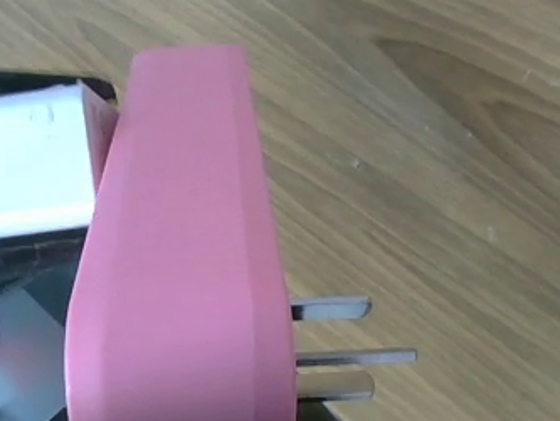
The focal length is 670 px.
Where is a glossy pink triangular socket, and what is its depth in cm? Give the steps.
Position in the image: (180, 349)
Opposite edges: (68, 319), (290, 319)
Apparent span = 290 - 68 = 222 px
Real span ≈ 3.1 cm
Distance = focal length × real span / apparent span = 670 × 3.1 / 222 = 9.4 cm
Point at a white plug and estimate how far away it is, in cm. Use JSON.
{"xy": [2, 167], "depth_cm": 13.3}
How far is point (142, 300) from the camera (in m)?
0.094
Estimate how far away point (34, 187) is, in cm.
13.3
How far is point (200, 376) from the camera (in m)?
0.089
